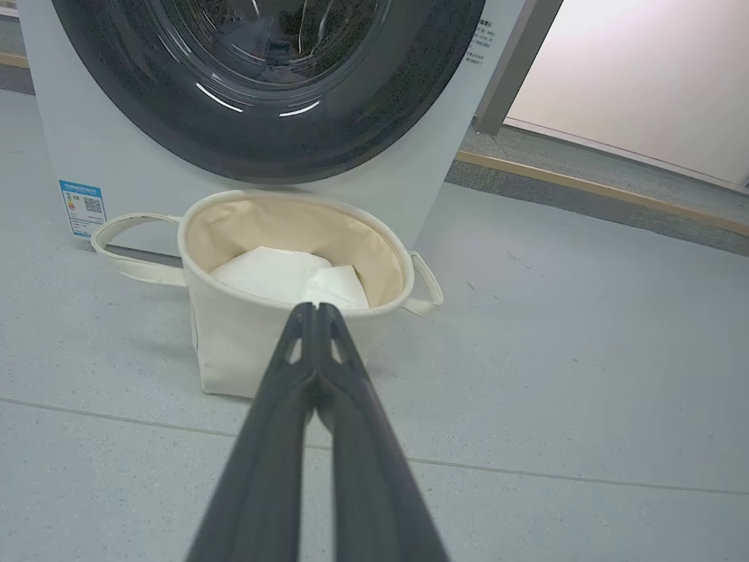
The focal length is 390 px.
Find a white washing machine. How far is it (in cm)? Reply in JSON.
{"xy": [210, 96], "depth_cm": 51.4}
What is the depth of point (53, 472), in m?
0.454
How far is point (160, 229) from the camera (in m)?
0.690
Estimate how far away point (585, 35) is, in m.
1.384
